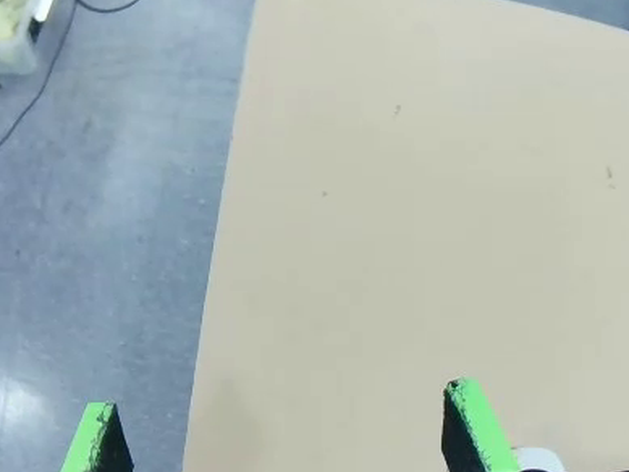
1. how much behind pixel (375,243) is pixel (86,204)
92.5 centimeters.
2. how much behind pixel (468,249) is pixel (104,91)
102.9 centimeters.
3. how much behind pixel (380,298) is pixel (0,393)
77.6 centimeters.
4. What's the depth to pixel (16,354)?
122.3 centimeters.
